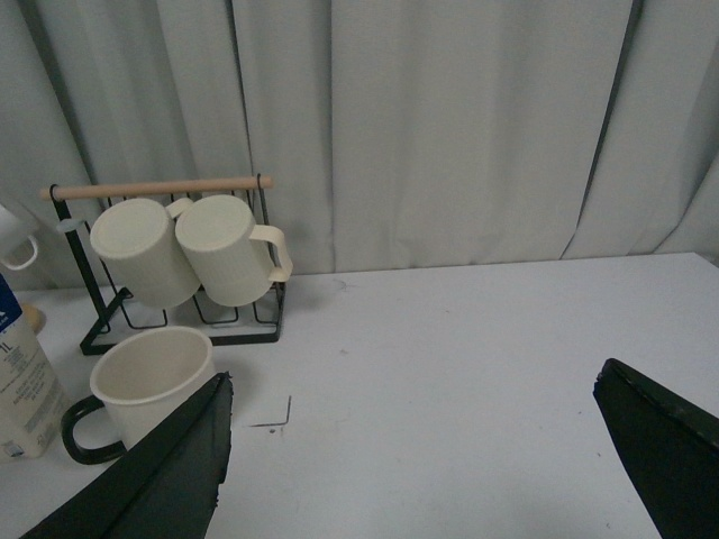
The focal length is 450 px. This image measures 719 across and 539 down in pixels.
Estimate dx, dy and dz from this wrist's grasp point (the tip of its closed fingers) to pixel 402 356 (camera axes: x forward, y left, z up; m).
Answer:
(0.397, -0.040, -0.068)

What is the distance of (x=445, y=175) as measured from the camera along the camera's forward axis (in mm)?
567

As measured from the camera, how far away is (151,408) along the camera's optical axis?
0.334 meters

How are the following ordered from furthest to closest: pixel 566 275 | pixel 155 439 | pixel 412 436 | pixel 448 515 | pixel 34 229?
pixel 566 275, pixel 34 229, pixel 412 436, pixel 448 515, pixel 155 439

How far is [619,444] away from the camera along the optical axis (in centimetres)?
9.0

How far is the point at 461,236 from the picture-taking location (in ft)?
2.059

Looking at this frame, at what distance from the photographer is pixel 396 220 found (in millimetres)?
599

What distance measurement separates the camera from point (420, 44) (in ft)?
1.561

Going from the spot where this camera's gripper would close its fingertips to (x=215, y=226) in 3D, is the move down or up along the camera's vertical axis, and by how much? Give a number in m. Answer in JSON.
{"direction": "up", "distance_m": 0.069}

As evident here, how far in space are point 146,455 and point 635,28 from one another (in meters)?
0.603

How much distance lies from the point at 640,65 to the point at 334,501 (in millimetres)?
549

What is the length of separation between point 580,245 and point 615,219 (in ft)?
0.187

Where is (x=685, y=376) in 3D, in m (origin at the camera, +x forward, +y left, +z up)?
(0.460, -0.338, -0.106)

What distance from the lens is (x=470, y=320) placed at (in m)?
0.549

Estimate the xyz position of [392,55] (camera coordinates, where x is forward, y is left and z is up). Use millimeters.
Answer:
(473, -35, 233)

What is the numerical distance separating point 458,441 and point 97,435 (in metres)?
0.333

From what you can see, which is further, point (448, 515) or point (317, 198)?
point (317, 198)

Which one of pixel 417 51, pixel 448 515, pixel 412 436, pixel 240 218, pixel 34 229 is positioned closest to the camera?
pixel 448 515

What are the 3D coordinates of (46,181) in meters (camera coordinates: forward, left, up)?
(0.536, 0.379, 0.113)

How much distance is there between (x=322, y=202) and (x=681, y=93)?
43.9 cm

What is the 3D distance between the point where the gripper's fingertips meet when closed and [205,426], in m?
0.041

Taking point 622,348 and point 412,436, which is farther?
point 622,348

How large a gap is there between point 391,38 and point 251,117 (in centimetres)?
17.2

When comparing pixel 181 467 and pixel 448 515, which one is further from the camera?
pixel 448 515

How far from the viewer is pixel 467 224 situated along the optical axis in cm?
61.4

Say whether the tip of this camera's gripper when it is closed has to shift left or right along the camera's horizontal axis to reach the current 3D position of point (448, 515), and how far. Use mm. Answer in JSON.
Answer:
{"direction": "right", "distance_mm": 60}

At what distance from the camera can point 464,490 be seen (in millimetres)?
356
